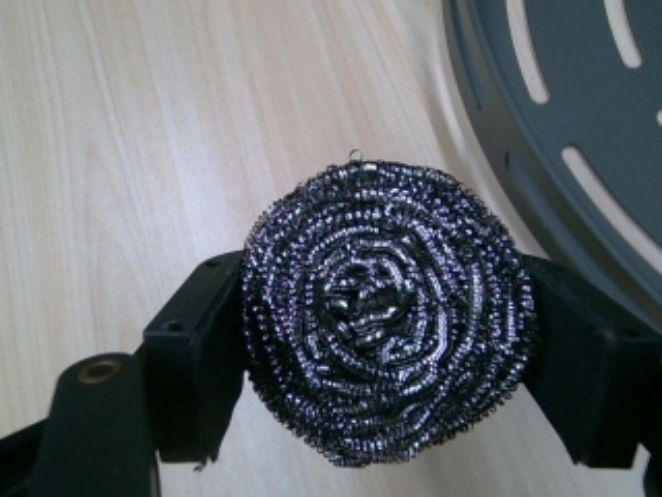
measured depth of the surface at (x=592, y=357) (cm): 6.7
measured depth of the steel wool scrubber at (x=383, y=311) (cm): 7.1
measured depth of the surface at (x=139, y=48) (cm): 21.4
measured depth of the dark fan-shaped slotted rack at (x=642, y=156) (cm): 17.4
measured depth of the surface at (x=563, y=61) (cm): 18.6
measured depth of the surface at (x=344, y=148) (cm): 19.2
